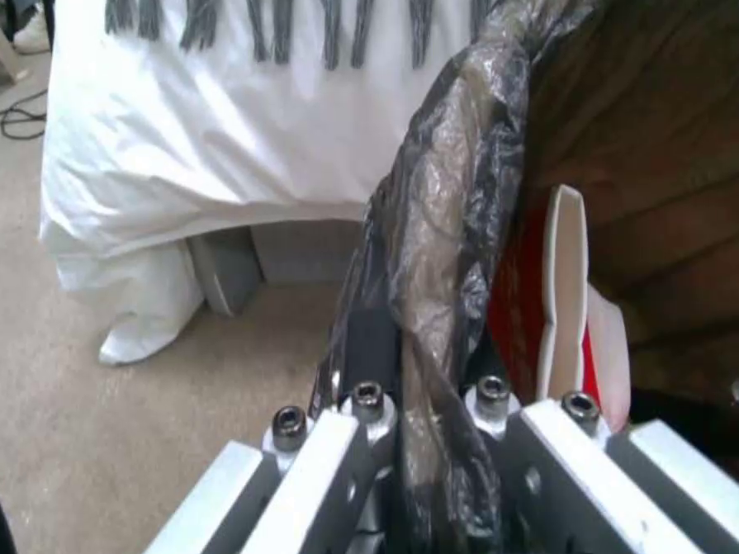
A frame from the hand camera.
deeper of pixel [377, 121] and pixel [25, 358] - pixel [25, 358]
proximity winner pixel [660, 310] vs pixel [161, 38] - pixel [660, 310]
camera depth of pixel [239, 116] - 479 millimetres
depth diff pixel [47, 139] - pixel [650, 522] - 461 millimetres
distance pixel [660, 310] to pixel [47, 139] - 678 millimetres
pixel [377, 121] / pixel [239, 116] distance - 168 millimetres
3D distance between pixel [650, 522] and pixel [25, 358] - 931 millimetres
